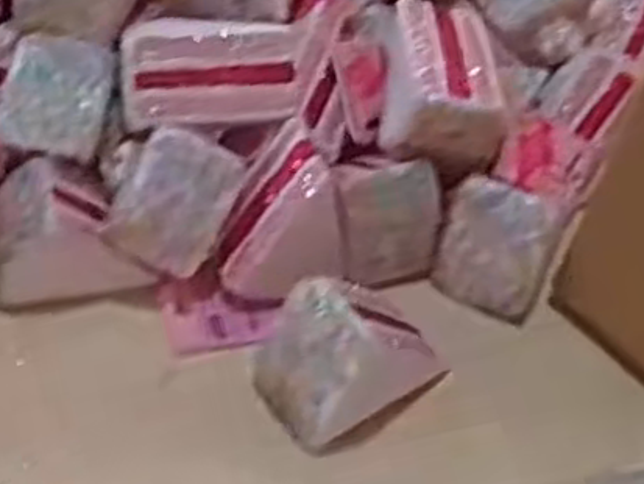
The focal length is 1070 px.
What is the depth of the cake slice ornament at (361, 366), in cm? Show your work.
Edges: (273, 417), (408, 321)
Physical size ~ 8.0 cm
Size in the image = sqrt((408 - 273)**2 + (417 - 321)**2) = 166 px
Depth = focal length * physical size / size in the image = 1070 * 8.0 / 166 = 51.6 cm
